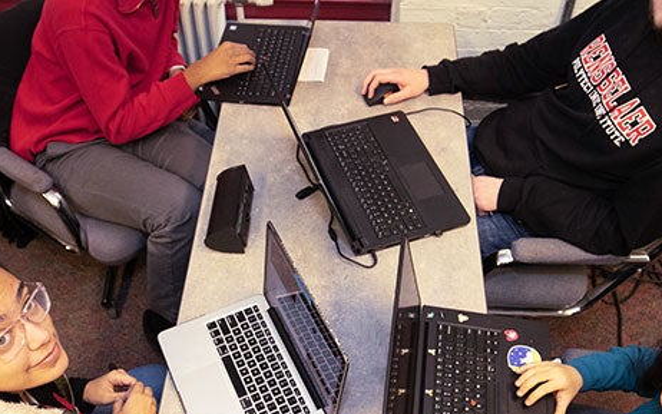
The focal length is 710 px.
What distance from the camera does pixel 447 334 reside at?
1.45 meters

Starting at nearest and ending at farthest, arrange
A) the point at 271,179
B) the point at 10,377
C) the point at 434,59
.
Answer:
the point at 10,377, the point at 271,179, the point at 434,59

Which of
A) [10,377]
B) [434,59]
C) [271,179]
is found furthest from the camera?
[434,59]

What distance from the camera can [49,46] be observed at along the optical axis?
1.94 metres

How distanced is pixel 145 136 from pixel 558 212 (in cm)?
123

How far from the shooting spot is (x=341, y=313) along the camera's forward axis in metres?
1.51

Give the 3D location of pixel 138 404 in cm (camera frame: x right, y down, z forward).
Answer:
(-36, 37, 139)

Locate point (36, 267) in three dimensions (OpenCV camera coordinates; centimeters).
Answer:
(-101, 21, 256)

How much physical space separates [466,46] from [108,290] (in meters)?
1.49

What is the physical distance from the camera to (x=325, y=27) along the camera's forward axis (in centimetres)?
220

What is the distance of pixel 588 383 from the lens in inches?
56.5

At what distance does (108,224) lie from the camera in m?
2.07

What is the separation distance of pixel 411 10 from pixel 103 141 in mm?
1110

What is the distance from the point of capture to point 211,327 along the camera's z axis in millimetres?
1487

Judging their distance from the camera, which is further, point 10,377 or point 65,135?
point 65,135

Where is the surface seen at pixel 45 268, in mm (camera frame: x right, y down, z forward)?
(-982, 212, 2554)

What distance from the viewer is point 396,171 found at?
1751 millimetres

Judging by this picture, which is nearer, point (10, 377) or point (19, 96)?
point (10, 377)

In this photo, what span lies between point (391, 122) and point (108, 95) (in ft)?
2.44

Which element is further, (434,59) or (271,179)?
(434,59)

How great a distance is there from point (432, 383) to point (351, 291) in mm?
273

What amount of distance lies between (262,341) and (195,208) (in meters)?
0.69

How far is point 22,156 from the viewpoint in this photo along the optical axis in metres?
2.06
